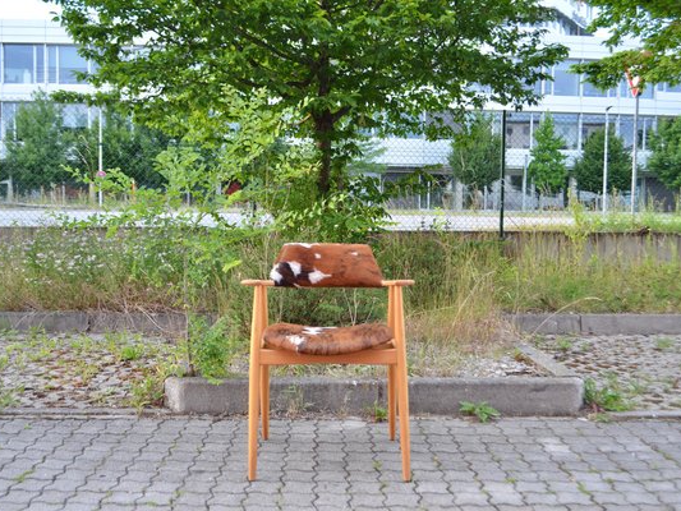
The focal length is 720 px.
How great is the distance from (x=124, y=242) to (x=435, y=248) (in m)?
3.24

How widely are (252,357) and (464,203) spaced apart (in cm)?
623

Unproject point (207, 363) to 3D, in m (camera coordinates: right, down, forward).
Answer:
(-0.82, 0.66, 4.44)

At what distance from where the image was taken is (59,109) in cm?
1253

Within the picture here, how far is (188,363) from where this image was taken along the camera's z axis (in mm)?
4598

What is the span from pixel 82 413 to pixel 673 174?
3526 cm

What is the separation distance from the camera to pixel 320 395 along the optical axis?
4514 mm

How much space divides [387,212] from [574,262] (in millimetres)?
2226

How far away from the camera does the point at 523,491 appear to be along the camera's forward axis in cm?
332

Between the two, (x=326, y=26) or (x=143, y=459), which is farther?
(x=326, y=26)

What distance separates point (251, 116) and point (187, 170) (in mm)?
543

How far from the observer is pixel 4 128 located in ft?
38.0

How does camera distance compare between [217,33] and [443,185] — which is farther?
[443,185]

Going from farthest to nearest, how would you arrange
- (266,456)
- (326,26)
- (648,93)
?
(648,93) → (326,26) → (266,456)

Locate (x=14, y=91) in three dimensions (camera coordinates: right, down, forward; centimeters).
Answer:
(-1861, -938, 4104)

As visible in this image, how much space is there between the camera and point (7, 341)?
635 centimetres

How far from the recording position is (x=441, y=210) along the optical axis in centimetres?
880

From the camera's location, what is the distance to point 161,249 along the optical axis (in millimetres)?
4673

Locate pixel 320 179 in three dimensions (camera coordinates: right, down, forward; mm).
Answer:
(-226, -839, 7982)

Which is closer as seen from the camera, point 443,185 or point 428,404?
point 428,404

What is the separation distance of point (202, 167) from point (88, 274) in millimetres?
3307

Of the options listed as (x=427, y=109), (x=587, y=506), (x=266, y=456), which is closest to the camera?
(x=587, y=506)

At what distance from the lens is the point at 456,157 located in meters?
9.88
